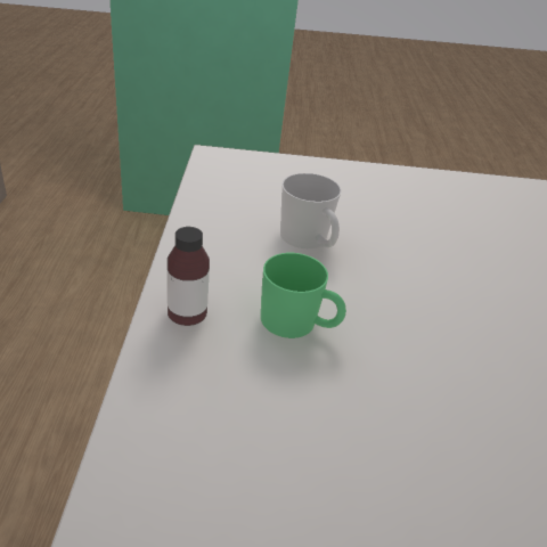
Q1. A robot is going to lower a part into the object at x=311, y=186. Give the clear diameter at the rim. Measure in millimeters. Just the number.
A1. 77

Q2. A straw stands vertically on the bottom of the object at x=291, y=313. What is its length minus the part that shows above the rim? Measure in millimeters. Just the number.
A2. 68

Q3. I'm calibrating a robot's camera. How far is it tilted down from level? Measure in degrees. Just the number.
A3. 37

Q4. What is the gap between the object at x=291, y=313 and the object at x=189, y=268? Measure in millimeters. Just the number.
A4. 60

